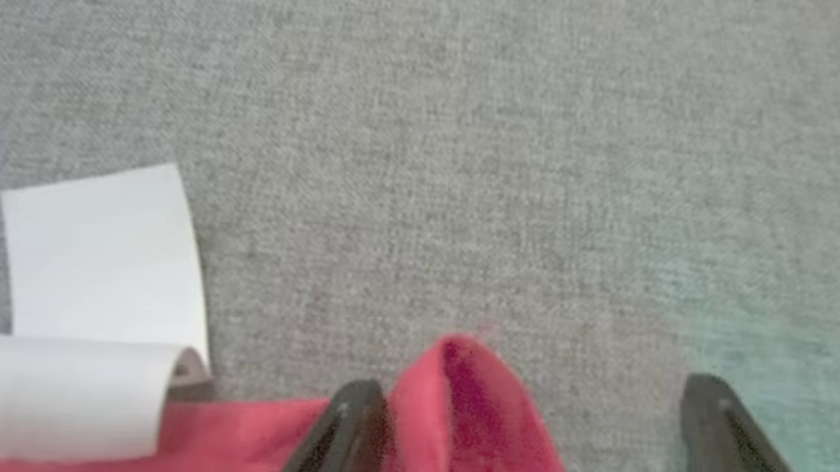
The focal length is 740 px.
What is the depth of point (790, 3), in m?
0.155
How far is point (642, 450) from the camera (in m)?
0.104
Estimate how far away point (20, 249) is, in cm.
10.6
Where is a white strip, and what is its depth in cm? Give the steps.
Position in the image: (20, 398)
Edge pixels: (49, 460), (56, 339)
Span in pixels = sqrt((56 - 49)^2 + (460 - 339)^2) = 121 px
True span: about 1.4 cm
Distance = focal length * true span / span in pixels = 740 * 1.4 / 121 = 8.6 cm
